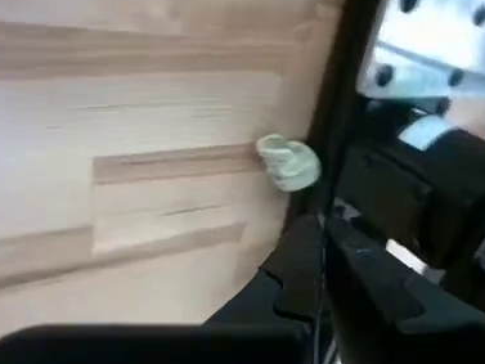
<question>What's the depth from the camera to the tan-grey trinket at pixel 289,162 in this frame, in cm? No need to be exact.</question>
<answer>approx. 18 centimetres</answer>
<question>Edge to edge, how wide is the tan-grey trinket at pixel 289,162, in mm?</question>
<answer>approx. 23 millimetres</answer>
